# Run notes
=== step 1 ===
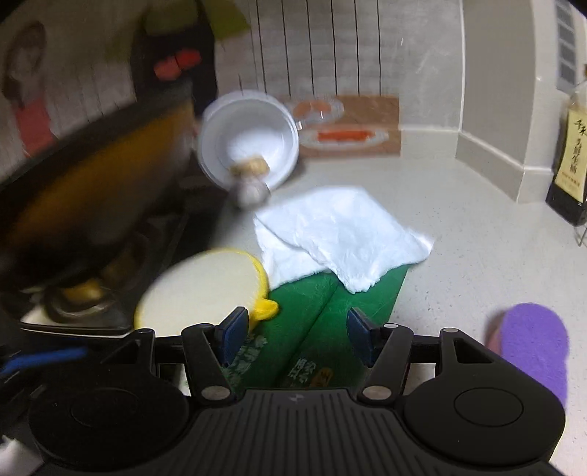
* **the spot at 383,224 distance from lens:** 21.4cm.
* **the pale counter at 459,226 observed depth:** 28.7cm.
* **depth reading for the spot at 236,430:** 4.6cm.
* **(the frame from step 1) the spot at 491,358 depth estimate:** 6.6cm.
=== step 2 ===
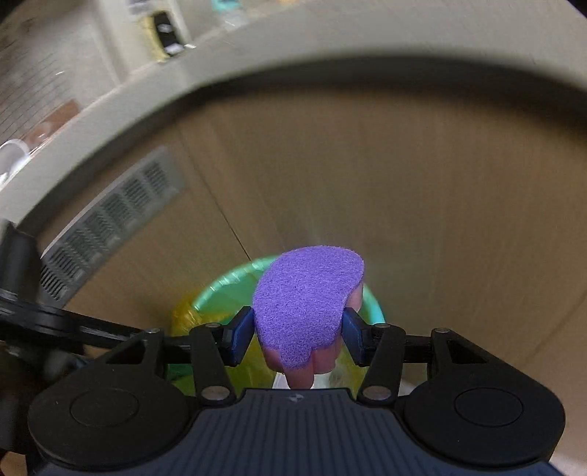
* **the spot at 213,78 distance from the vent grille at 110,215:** 22.0cm.
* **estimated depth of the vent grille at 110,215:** 29.6cm.
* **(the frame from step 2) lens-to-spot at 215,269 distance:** 45.2cm.
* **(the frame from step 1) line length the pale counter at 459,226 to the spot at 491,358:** 26.4cm.
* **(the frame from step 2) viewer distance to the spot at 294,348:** 11.5cm.
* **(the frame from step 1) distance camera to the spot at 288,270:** 20.1cm.
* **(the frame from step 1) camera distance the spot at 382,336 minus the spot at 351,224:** -11.6cm.
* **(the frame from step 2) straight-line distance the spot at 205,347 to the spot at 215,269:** 39.0cm.
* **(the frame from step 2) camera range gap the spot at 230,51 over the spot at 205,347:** 14.7cm.
